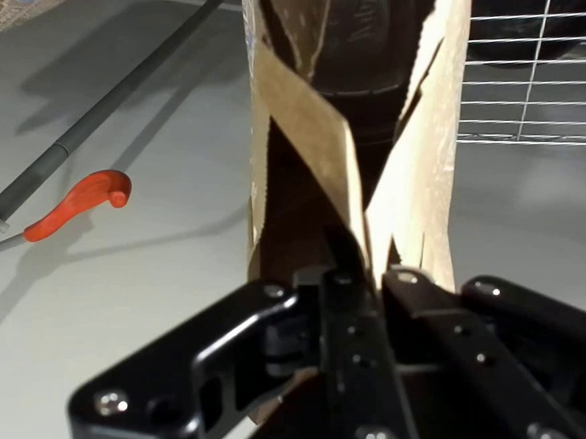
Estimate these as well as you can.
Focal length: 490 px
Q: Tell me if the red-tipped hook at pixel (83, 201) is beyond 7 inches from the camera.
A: Yes.
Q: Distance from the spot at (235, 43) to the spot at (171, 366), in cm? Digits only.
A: 144.6
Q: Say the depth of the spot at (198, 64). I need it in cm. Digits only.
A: 129.9
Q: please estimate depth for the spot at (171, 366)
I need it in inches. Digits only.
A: 3.8
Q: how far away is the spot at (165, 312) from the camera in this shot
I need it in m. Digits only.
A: 0.677
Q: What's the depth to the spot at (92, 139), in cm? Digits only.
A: 98.7
